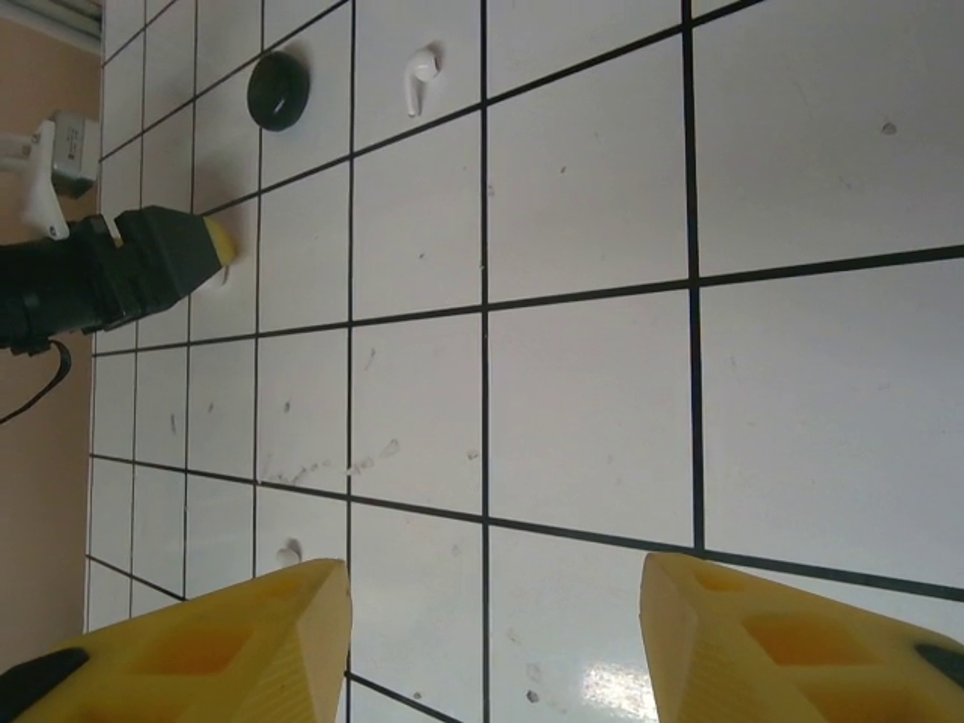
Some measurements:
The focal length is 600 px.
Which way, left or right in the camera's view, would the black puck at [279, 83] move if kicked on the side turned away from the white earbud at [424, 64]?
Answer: Right
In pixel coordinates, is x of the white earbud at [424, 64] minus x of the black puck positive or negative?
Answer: Positive
